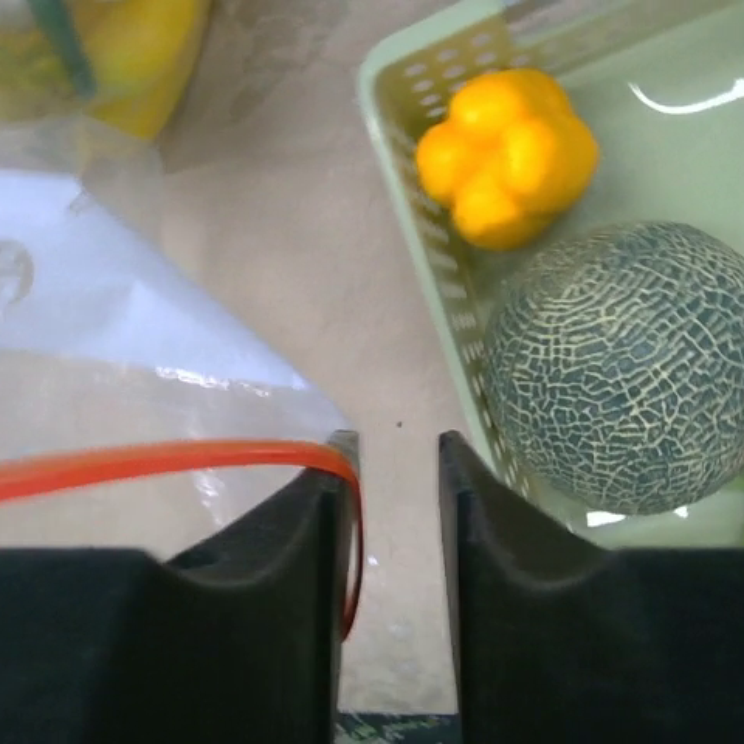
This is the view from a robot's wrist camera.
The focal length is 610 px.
Quick check: width of the grey-green melon? Round it.
Answer: Close to 11 centimetres.
I'm curious how wide the orange-yellow bell pepper seen at (x=510, y=158) is. Round it.
Answer: The orange-yellow bell pepper seen at (x=510, y=158): about 7 centimetres.
Which is the closer of the two, the grey-green melon or the orange-yellow bell pepper seen at (x=510, y=158)?
Answer: The grey-green melon is closest.
What distance separates the grey-green melon seen at (x=642, y=347) from the orange-yellow bell pepper seen at (x=510, y=158)? Round it.
Answer: About 9 centimetres.
